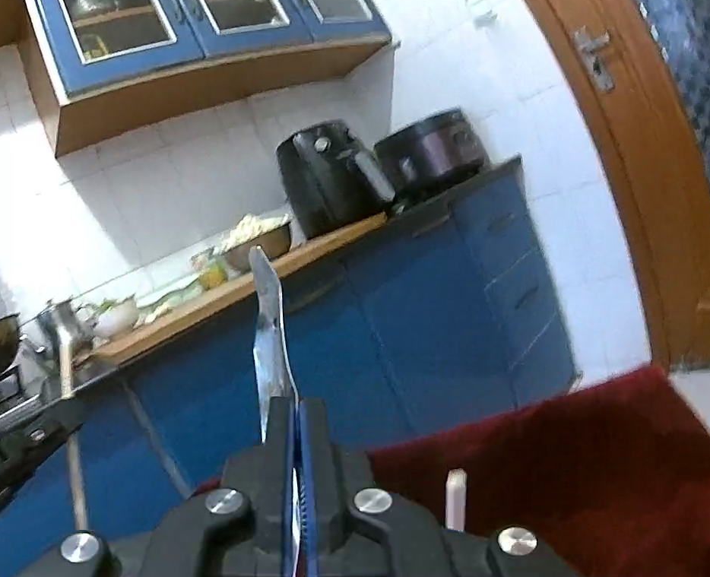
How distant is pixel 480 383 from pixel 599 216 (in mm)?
621

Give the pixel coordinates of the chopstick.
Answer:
(77, 483)

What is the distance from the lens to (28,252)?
3.137 ft

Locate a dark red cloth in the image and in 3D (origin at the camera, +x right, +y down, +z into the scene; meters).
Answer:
(594, 471), at (0.192, 0.141, 0.312)

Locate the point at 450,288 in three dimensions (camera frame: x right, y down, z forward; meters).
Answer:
(0.230, 0.000, 1.107)

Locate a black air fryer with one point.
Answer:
(328, 179)

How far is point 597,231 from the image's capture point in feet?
4.187

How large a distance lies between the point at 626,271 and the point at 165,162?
140.3cm

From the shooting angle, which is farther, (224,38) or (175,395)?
(224,38)

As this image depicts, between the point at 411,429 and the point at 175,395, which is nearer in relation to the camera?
the point at 175,395

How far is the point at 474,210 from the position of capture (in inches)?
47.58

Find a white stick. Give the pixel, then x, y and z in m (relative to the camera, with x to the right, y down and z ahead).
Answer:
(455, 498), at (0.043, 0.084, 0.173)

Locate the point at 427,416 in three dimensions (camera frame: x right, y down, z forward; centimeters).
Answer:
(16.7, 28.4, 101.3)

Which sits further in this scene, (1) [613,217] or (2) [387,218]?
(1) [613,217]

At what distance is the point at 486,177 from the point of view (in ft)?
4.045

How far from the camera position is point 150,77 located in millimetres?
912

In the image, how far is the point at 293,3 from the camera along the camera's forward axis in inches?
46.63

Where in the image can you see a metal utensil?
(267, 331)

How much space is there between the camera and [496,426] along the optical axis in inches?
17.51

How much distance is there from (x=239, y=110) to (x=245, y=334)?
2.998ft

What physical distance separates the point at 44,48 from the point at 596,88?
1.389m

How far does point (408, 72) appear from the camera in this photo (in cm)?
148.0
